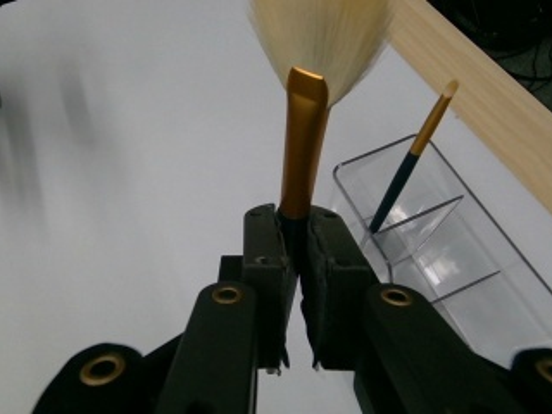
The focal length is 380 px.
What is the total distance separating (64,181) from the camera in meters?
0.326

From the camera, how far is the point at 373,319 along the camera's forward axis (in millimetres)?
68

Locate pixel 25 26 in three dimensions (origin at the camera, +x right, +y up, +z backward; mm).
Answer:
(-298, 214, -422)

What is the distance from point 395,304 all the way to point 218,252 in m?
0.234

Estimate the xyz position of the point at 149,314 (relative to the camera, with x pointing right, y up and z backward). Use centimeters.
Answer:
(-9.5, -8.1, -27.3)

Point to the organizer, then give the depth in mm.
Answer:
(490, 285), 284 mm

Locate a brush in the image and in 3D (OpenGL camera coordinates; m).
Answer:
(306, 130), at (0.007, 0.017, -0.084)

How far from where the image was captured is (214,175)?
1.065 ft

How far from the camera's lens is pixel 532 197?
32.0cm

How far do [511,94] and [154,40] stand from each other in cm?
38.2

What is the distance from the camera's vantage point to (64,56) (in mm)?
398

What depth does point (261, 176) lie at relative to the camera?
1.059ft

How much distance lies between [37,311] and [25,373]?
1.74 inches

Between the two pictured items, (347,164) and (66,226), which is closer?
(347,164)

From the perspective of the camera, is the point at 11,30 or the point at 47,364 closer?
the point at 47,364

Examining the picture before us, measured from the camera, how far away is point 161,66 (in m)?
0.385

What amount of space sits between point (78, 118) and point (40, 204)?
9.7 cm

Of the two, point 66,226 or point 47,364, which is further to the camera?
point 66,226

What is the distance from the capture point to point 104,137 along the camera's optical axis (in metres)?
0.347
